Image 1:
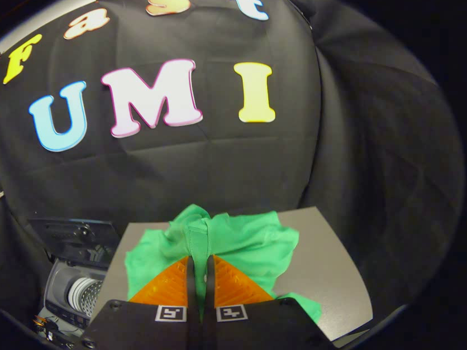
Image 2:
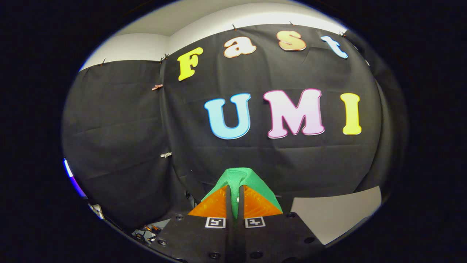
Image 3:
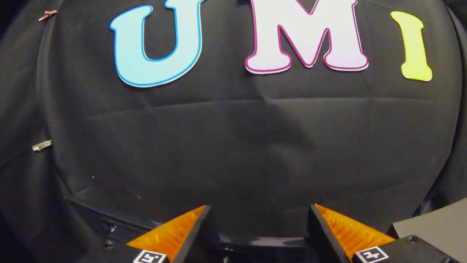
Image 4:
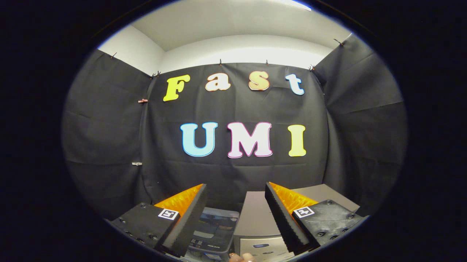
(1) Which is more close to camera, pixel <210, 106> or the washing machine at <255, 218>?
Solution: washing machine at <255, 218>
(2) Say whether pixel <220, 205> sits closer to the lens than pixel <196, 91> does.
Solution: Yes
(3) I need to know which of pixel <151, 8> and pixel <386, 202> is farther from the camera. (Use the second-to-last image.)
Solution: pixel <386, 202>
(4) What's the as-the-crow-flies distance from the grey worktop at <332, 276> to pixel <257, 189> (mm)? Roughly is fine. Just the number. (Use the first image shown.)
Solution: 684
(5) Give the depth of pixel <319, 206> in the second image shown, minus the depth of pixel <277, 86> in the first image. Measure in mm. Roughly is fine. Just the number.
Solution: -456
